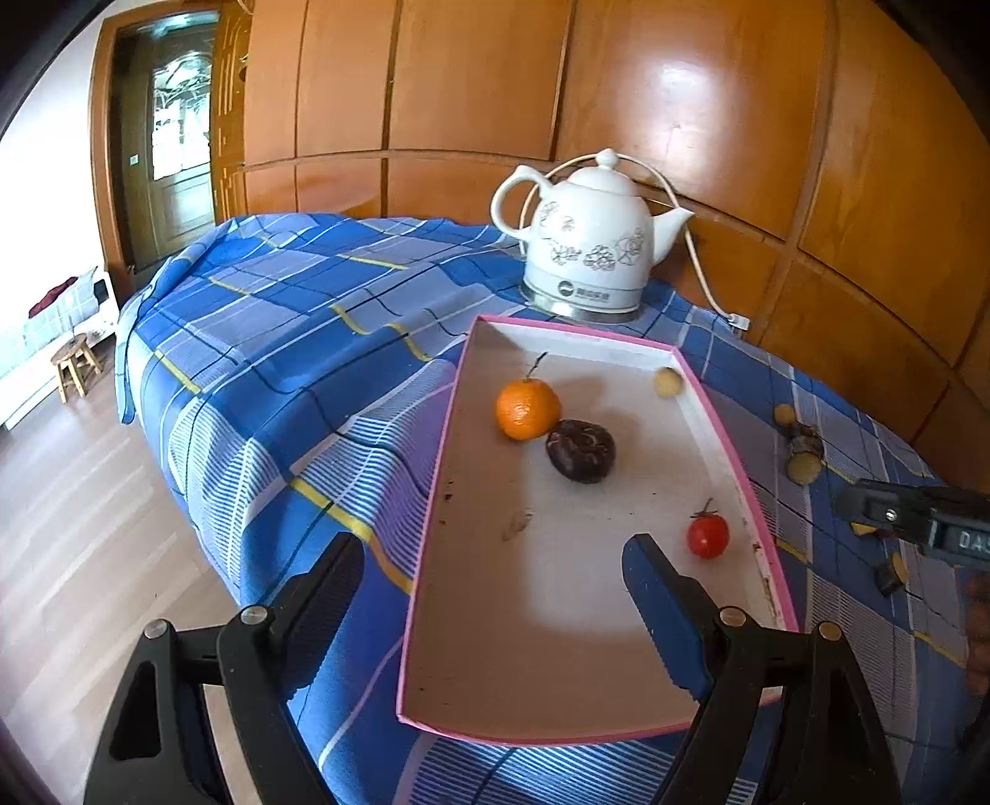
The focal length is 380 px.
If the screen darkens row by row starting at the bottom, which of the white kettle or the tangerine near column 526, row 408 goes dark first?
the tangerine

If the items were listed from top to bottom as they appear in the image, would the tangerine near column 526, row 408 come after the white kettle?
yes

